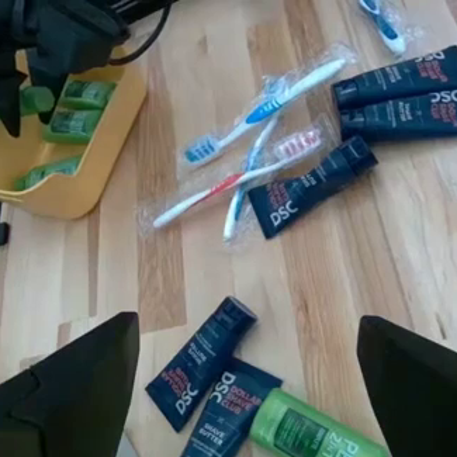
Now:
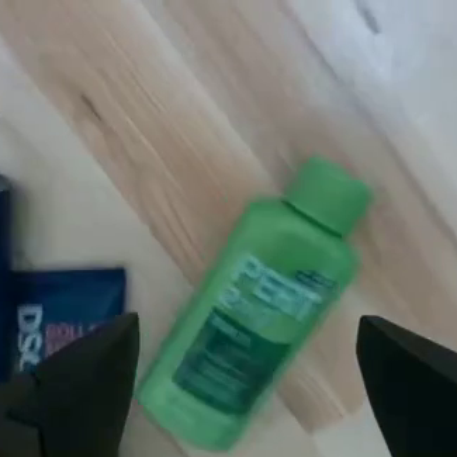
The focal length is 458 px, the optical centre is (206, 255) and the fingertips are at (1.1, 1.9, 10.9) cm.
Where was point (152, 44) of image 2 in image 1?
[344, 296]
